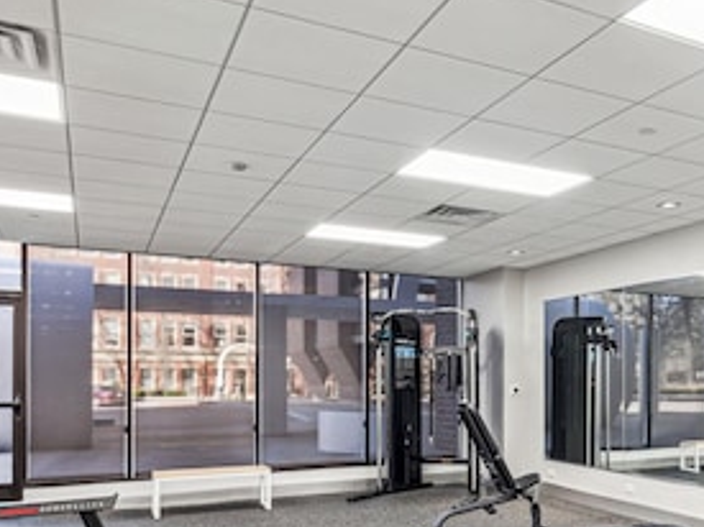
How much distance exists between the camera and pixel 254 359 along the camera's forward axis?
8.89 m

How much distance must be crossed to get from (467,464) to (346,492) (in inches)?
59.6

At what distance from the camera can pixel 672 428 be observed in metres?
8.44

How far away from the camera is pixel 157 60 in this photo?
3628 millimetres

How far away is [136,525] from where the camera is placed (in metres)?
7.16

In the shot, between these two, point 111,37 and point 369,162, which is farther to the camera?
point 369,162

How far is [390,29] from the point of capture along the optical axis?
3.11 meters

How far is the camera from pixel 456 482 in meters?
8.99

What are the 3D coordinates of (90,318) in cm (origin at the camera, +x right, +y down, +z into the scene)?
(-296, 73, 963)

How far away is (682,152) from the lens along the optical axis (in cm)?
421

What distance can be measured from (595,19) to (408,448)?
648 cm

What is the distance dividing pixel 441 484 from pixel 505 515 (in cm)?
209

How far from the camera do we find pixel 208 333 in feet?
35.3

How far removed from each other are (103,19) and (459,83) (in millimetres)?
1453

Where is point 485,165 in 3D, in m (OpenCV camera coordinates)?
(0.89, -0.63, 4.82)

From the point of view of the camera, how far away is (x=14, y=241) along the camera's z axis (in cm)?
815

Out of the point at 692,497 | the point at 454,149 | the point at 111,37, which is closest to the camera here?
the point at 111,37

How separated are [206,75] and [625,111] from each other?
6.66 ft

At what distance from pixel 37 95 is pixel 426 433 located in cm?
682

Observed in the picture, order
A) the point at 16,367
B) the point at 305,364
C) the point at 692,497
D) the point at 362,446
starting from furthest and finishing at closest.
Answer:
the point at 305,364, the point at 362,446, the point at 16,367, the point at 692,497

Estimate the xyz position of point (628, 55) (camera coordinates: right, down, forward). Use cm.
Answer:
(120, -90, 310)

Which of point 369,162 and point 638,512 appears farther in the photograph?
point 638,512

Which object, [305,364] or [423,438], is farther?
[305,364]
